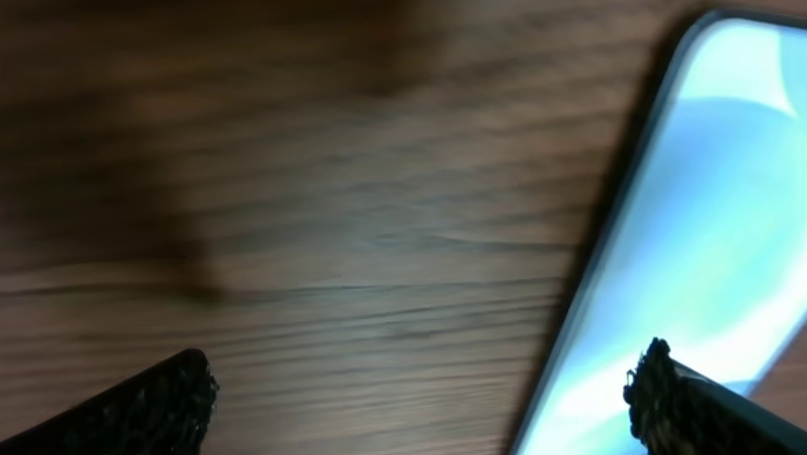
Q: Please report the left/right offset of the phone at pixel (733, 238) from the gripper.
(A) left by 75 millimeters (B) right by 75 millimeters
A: (B) right by 75 millimeters
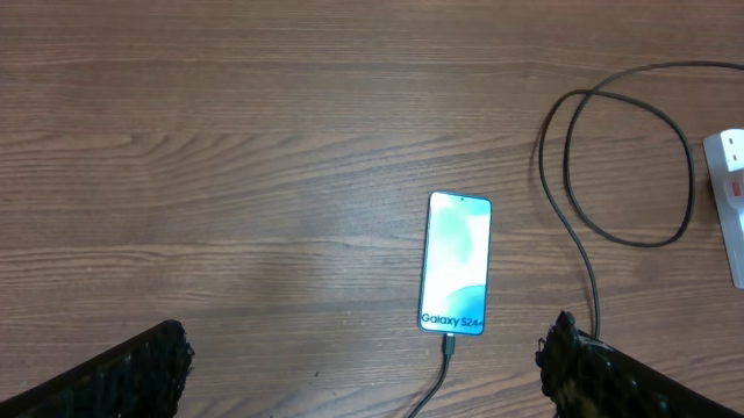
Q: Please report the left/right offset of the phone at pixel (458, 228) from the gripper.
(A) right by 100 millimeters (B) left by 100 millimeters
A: (A) right by 100 millimeters
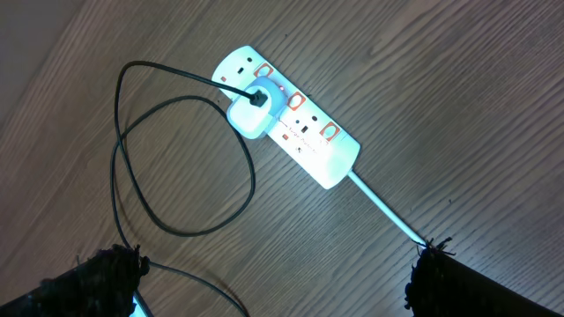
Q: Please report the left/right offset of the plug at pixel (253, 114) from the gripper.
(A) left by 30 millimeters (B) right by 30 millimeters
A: (A) left by 30 millimeters
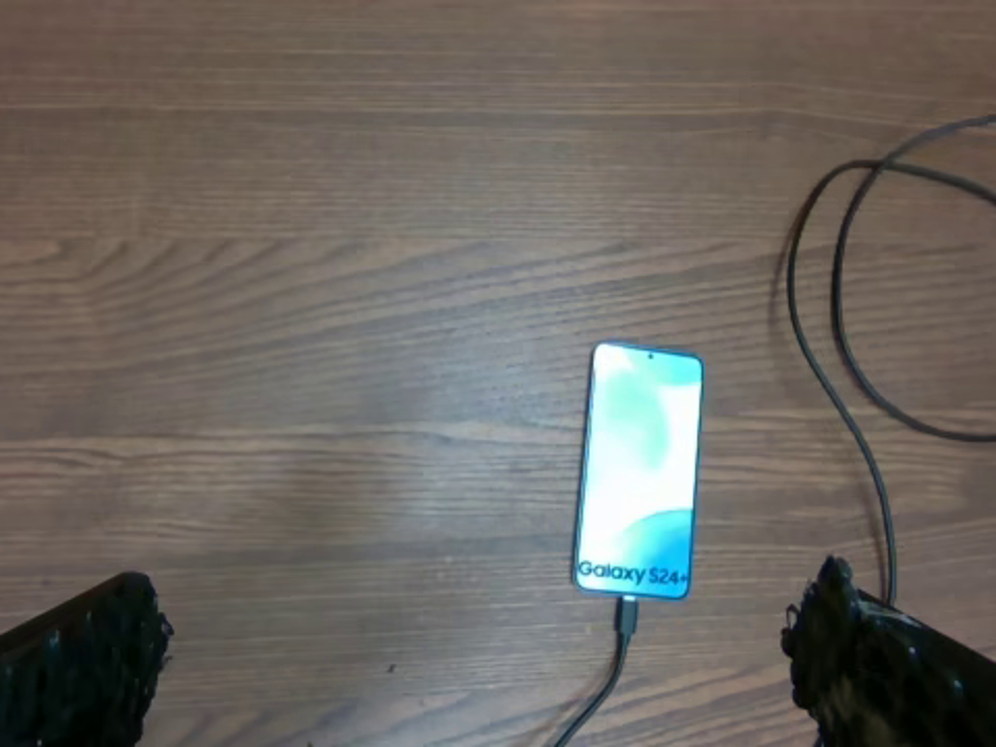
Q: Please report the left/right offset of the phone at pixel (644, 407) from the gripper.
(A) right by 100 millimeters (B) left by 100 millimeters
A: (A) right by 100 millimeters
